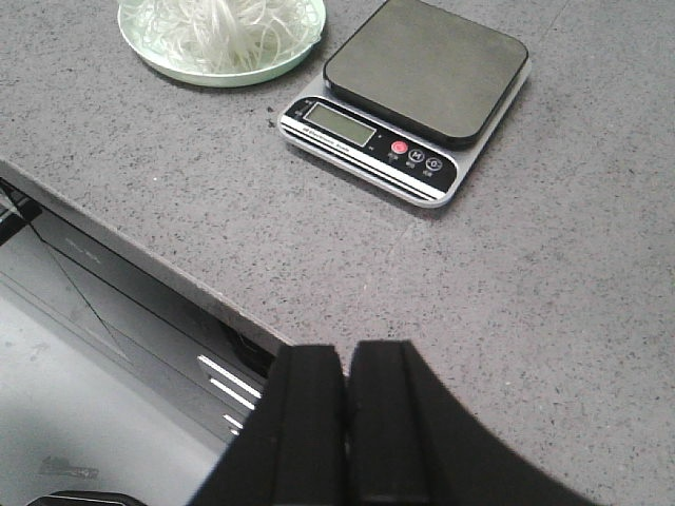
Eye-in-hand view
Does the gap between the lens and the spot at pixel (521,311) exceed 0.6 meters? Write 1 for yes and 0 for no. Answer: 0
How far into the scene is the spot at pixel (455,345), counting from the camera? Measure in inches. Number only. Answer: 13.1
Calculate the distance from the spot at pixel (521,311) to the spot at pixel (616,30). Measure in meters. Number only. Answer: 0.364
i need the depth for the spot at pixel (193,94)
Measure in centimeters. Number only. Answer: 44.1
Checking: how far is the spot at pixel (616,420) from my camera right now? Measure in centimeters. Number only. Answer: 31.3
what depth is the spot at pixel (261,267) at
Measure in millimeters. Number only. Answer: 353
